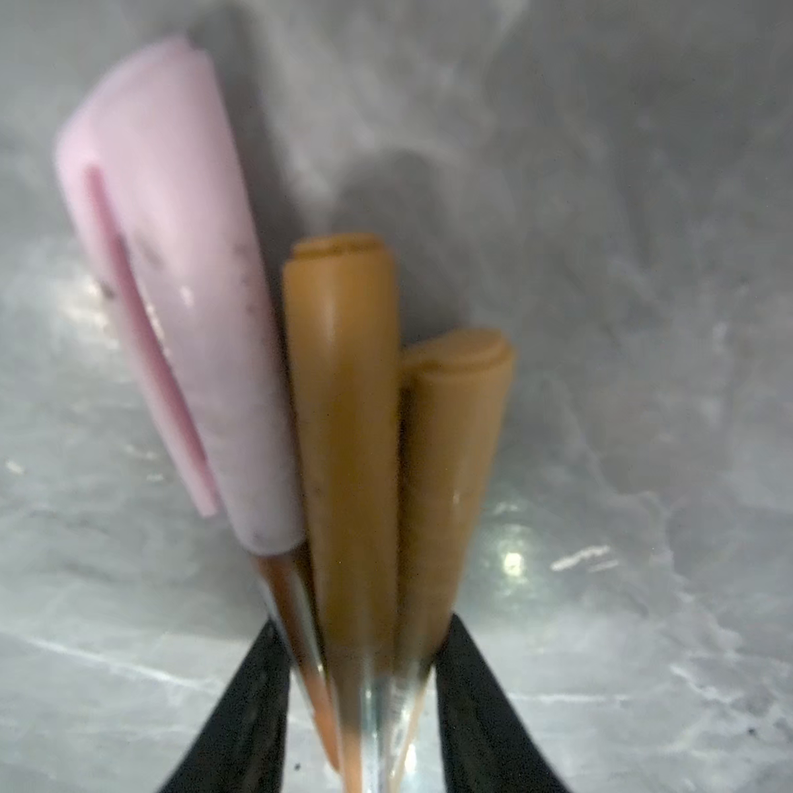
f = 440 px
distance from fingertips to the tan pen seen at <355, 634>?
Around 2.8 centimetres, I'd say.
